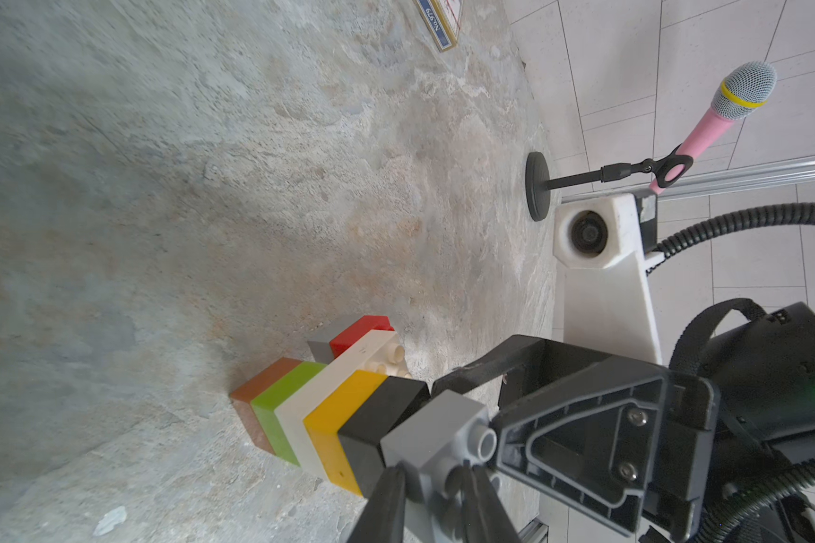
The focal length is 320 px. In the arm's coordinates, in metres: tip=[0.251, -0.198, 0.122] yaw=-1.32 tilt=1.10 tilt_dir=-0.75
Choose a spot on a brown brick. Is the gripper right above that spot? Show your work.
Brown brick: pixel (262, 387)
Spot straight below the gripper: (341, 446)
Gap right in the picture: about 0.001 m
Gap up in the picture: about 0.014 m
Picture right, in the arm's axes = (cos(yaw), sin(yaw)) = (cos(-1.32), sin(-1.32)) = (0.248, -0.969)
Picture up, in the arm's axes = (-sin(yaw), cos(yaw)) = (0.969, 0.248)
Move = gap right * picture right + gap up * picture up = 0.001 * (0.248, -0.969) + 0.014 * (0.969, 0.248) = (0.014, 0.003) m
Goal = tip + move = (0.251, -0.198) + (0.014, 0.003) = (0.265, -0.195) m
Length of the move = sqrt(0.014^2 + 0.003^2) = 0.014 m
Lined up (within 0.02 m)? 0.014 < 0.02, so yes
